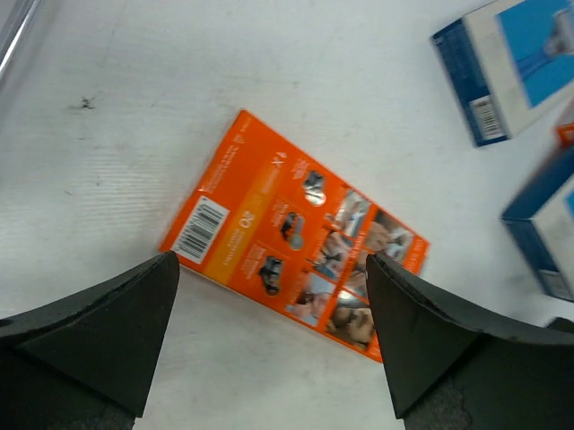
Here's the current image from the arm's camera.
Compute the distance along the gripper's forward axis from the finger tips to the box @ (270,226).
0.051 meters

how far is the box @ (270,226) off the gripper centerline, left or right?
left: 0.005 meters

